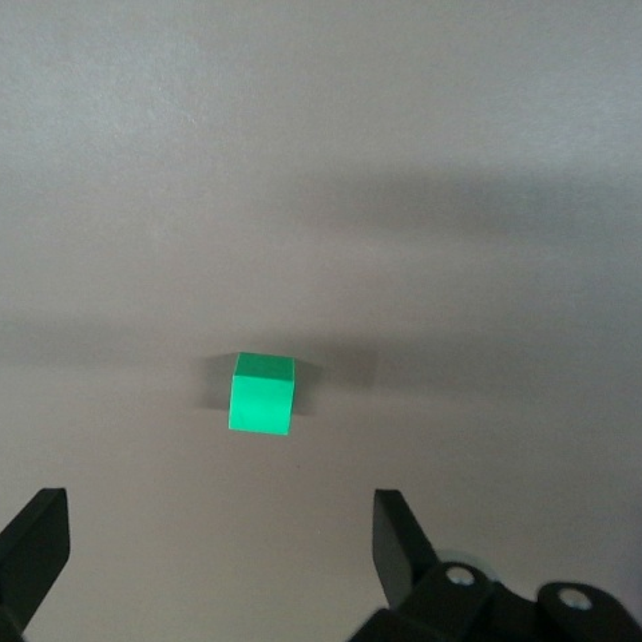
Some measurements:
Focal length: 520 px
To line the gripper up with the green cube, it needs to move 0.6 inches to the right.
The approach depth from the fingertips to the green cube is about 4.2 inches.
